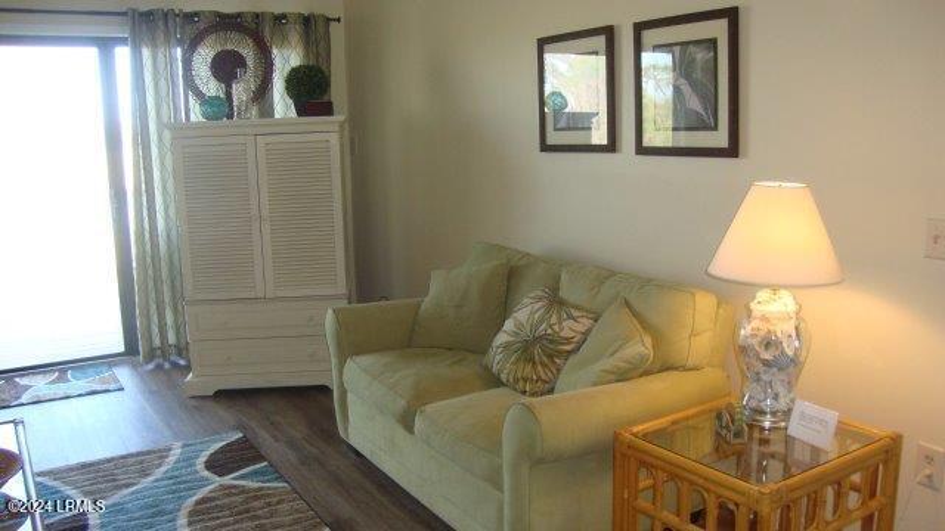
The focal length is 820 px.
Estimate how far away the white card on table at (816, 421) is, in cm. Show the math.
Opposite edges: (789, 416), (835, 433)
Real size ≈ 13.2 cm
Apparent size = sqrt((835 - 789)^2 + (433 - 416)^2) = 49 px
Depth = focal length * real size / apparent size = 820 * 13.2 / 49 = 220.9 cm
